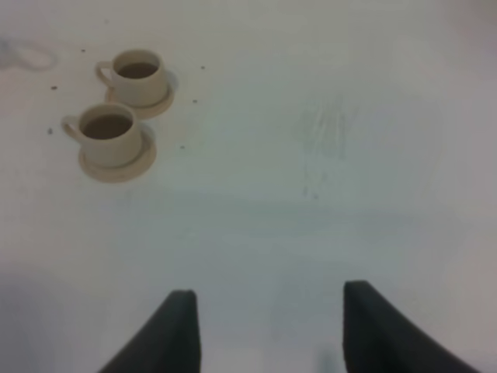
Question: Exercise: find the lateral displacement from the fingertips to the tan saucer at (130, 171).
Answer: 11.0 cm to the left.

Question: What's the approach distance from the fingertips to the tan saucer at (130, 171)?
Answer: 34.0 cm.

